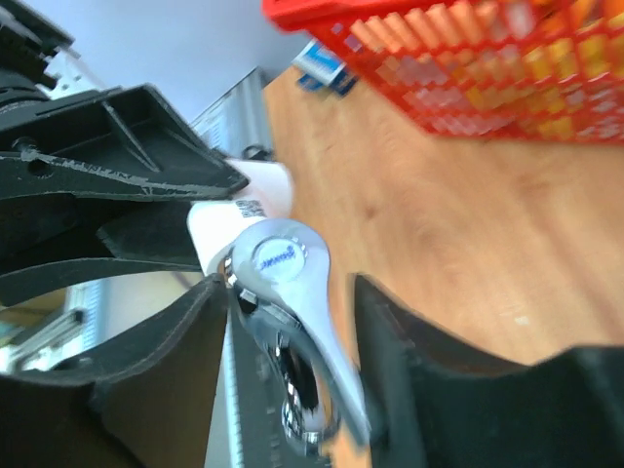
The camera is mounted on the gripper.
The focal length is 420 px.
1. I'd like the distance from the camera to pixel (x=276, y=115). Roughly is fine. Spell it out.
Sixty-eight centimetres.
2. Does pixel (x=342, y=124) fall at a range of less than 84 centimetres from the camera? Write 1 for yes and 0 for no.
1
3. Give the depth of pixel (x=392, y=414) relative to the camera. Roughly is fine. Spell it out.
Ten centimetres.
